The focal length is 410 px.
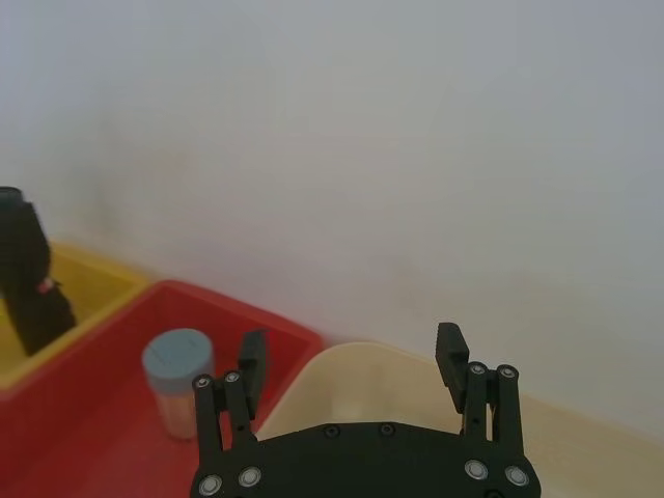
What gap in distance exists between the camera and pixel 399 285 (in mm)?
309

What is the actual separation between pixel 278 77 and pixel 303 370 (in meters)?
0.210

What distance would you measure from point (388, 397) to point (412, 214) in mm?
161

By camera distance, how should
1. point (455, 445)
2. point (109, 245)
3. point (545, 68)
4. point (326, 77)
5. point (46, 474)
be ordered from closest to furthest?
point (455, 445)
point (545, 68)
point (326, 77)
point (46, 474)
point (109, 245)

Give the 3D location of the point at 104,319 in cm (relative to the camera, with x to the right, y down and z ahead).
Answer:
(-19.5, 5.9, 34.4)

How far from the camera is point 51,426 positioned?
0.302m

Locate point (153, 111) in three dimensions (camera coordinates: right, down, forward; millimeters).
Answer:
(-148, -113, 332)

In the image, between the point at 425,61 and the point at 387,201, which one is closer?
the point at 425,61

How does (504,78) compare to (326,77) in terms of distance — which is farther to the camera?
(326,77)

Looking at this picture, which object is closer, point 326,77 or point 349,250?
point 326,77

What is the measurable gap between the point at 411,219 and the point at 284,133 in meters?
0.107

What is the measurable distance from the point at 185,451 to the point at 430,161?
279mm

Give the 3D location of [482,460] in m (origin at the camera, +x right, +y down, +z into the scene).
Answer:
(0.037, 0.053, 0.101)

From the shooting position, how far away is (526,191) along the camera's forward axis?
231 millimetres

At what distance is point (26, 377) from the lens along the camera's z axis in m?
0.288

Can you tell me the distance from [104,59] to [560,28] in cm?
32.6

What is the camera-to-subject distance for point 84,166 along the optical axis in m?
0.401

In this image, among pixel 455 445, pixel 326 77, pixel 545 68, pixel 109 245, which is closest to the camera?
pixel 455 445

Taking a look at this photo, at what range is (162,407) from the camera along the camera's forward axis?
291mm

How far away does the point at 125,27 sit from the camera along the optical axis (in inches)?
11.91

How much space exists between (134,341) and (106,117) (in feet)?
0.661

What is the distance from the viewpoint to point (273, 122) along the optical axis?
0.286 meters

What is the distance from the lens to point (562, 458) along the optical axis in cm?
30.0
